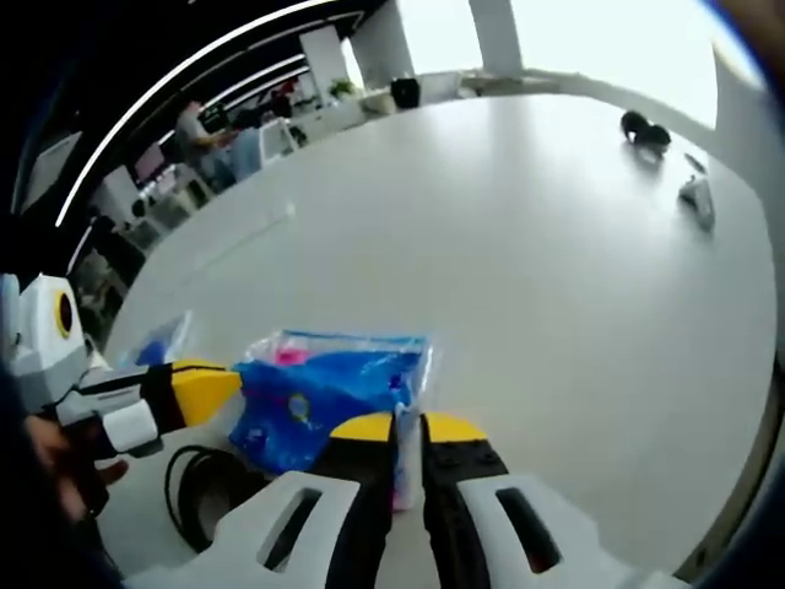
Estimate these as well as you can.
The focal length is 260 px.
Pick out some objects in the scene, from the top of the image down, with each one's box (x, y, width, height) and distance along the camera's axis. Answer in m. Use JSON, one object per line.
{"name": "white chair", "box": [418, 71, 44, 35], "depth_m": 1.648}
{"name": "green potted plant", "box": [329, 79, 27, 22], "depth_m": 2.436}
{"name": "black round object", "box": [390, 79, 31, 30], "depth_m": 1.677}
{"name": "white chair", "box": [259, 118, 39, 51], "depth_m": 1.749}

